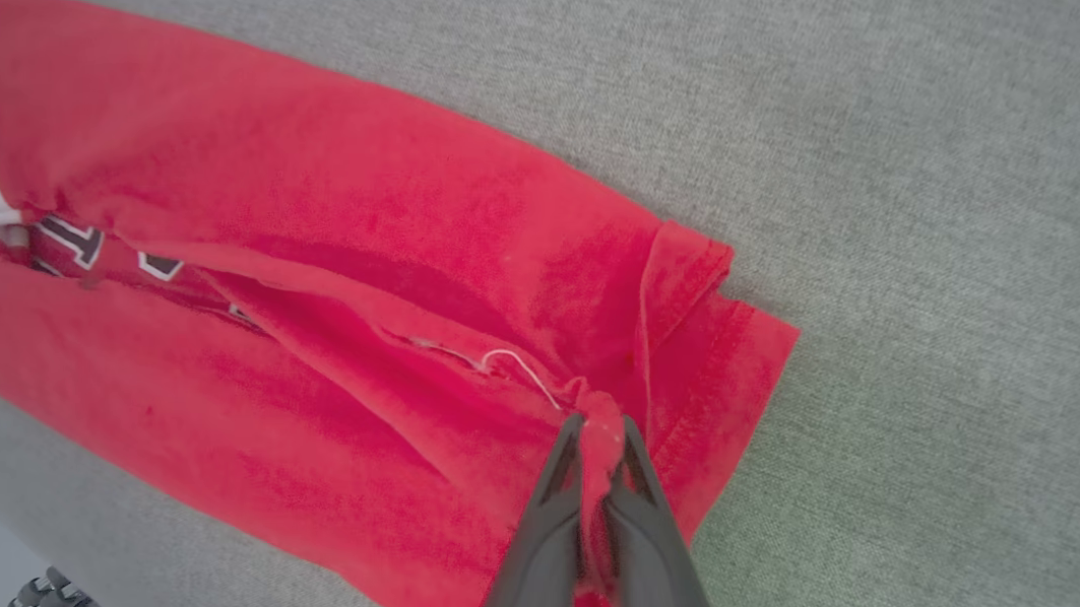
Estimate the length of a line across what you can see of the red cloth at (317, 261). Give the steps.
Physical size ≈ 15.1 cm
Edge pixels: (192, 505), (404, 94)
Size in the image = sqrt((404 - 192)^2 + (505 - 94)^2) = 462 px
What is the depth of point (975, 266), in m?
0.127
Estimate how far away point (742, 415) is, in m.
0.125
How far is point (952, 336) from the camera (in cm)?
12.7
